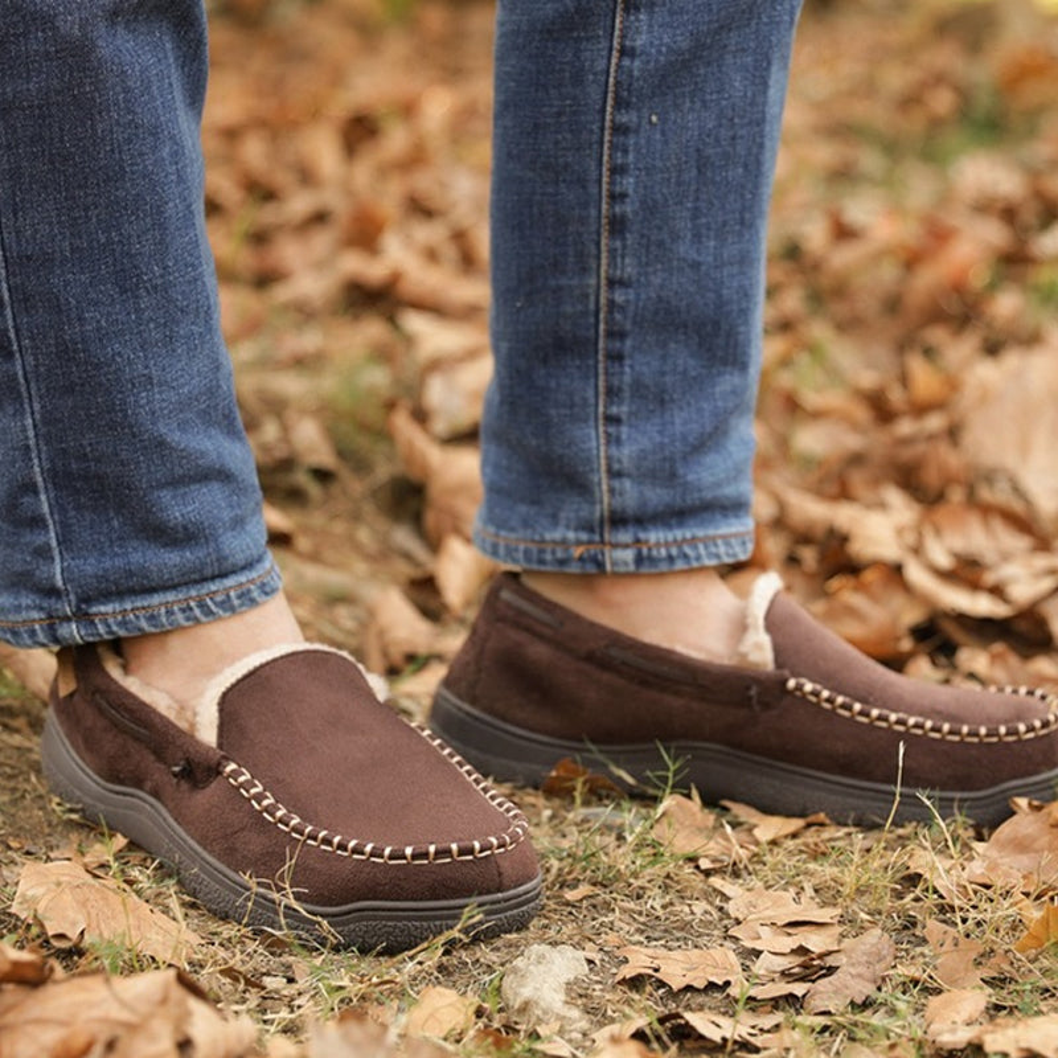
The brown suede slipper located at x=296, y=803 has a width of 0.128 metres.
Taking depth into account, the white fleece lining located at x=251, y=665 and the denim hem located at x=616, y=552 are 0.203 metres apart.
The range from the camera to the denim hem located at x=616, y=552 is 1.167 metres.
